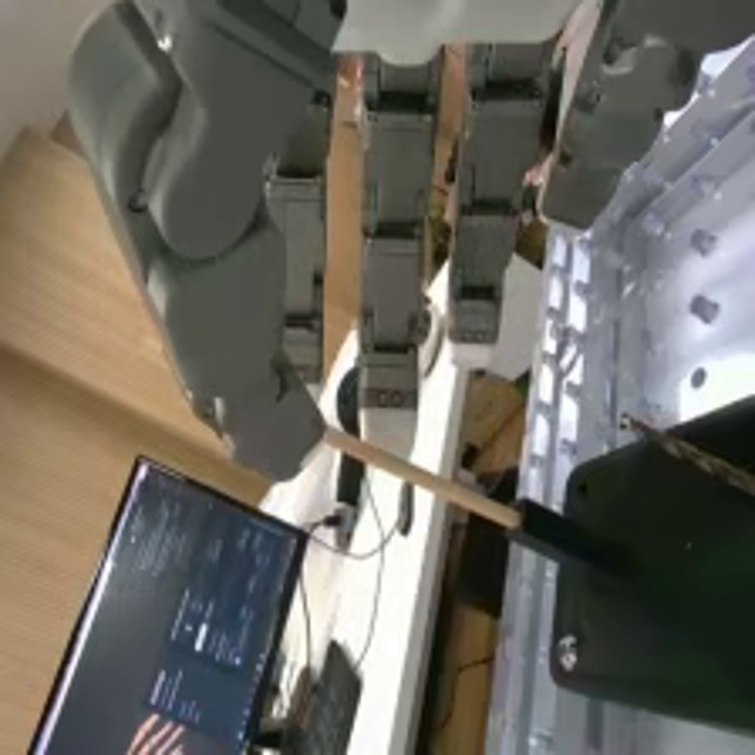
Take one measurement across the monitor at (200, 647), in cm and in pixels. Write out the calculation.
Actual size ≈ 31.8 cm
Edge pixels: (86, 605), (270, 673)
Size in the image = √((270 − 86)² + (673 − 605)²) = 196 px
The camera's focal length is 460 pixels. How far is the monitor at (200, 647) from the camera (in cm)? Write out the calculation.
Depth = focal length × actual size / size in the image = 460 × 31.8 / 196 = 74.6 cm
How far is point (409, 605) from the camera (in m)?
0.519
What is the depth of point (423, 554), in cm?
53.0
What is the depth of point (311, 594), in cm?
102.0
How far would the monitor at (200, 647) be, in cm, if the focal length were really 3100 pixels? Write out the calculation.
Depth = focal length × actual size / size in the image = 3100 × 31.8 / 196 = 503.0 cm
